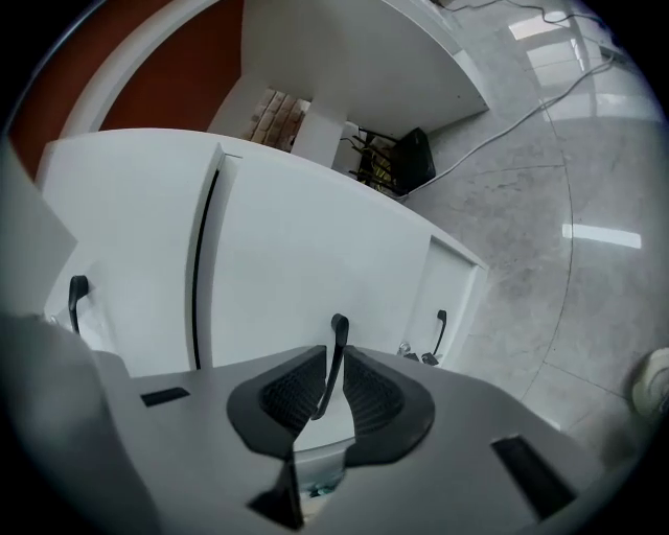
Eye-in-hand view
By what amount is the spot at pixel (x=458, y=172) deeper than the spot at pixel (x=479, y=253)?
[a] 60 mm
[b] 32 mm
[a] 60 mm
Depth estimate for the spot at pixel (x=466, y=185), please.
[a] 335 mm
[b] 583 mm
[a] 335 mm
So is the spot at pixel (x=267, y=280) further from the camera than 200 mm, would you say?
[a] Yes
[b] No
[b] No
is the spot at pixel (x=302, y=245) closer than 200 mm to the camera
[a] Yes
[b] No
[a] Yes
